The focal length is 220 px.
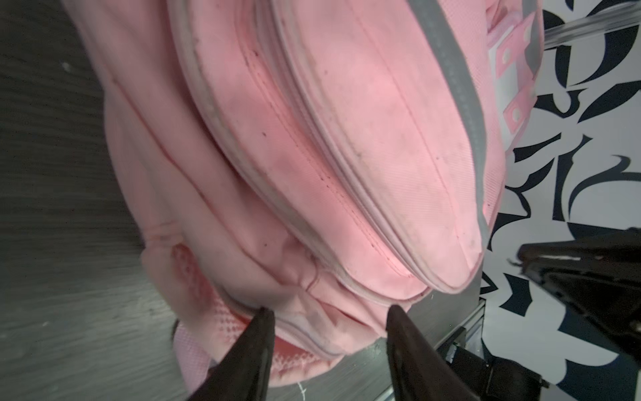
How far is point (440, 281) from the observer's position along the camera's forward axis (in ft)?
0.373

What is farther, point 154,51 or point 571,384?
point 571,384

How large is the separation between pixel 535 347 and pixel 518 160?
0.484m

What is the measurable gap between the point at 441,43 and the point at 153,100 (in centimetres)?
11.1

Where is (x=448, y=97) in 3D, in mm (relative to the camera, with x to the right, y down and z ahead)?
(53, -39, 100)

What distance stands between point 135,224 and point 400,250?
134 mm

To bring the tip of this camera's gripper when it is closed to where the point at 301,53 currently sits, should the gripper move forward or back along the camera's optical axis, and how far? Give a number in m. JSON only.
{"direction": "back", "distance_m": 0.024}

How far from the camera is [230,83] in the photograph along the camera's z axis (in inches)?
2.98

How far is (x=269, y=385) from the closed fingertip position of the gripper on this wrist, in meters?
0.040

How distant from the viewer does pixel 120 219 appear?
0.113 metres

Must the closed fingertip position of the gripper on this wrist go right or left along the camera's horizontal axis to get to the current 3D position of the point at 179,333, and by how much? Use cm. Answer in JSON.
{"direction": "left", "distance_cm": 8.8}

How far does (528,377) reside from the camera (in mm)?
363

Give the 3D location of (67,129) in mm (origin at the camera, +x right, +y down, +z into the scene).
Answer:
(-115, -26, 99)

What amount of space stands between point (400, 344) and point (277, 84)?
0.317 feet

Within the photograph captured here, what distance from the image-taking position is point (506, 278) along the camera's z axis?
0.661 metres

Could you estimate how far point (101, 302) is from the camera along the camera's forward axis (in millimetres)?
112

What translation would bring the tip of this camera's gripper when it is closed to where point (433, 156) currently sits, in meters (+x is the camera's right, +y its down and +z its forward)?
(0.049, -0.066, 0.009)

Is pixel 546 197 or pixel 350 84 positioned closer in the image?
pixel 350 84

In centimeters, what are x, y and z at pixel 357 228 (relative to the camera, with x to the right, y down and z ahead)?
(1.2, 1.4, 9.1)

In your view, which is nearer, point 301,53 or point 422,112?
point 301,53

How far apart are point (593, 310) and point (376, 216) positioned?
215 millimetres

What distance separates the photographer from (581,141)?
22.72 inches

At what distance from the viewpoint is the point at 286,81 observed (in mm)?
76

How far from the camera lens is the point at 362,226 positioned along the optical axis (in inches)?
3.55

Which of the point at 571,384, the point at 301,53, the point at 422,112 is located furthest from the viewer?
the point at 571,384

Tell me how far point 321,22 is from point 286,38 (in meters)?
0.012

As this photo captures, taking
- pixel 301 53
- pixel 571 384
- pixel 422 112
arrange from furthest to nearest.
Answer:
pixel 571 384
pixel 422 112
pixel 301 53
